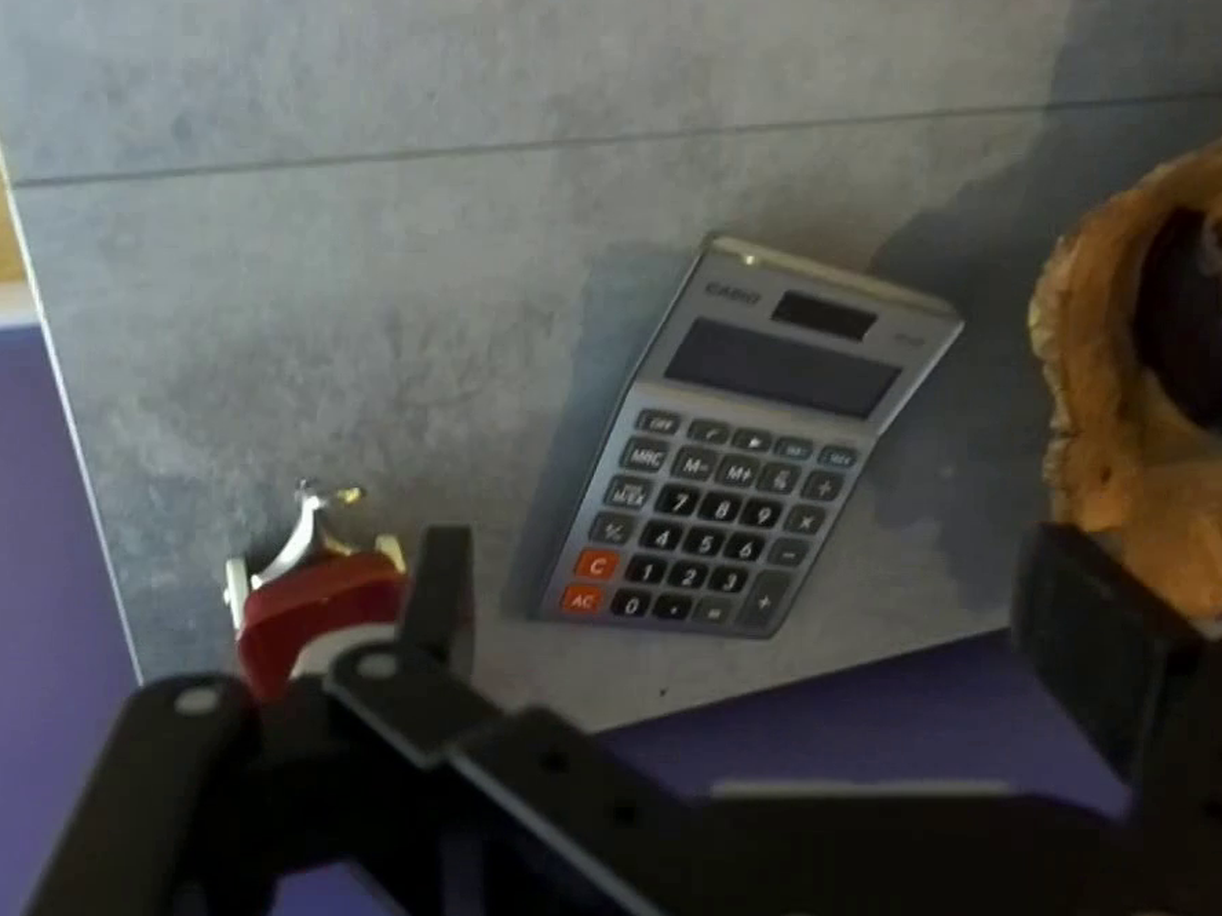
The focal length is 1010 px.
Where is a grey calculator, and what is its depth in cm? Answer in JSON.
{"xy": [796, 349], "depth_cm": 30.6}
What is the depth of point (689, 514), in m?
0.33
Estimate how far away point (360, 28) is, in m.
0.25
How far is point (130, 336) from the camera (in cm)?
26.4
